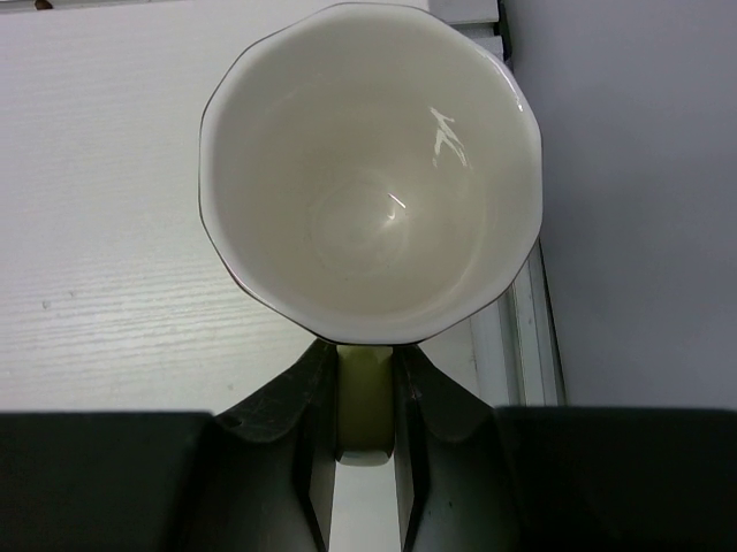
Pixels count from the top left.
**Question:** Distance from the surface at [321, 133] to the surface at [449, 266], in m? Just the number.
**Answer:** 0.05

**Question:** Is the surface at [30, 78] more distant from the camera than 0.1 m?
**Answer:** Yes.

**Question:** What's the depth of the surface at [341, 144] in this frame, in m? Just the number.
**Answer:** 0.14

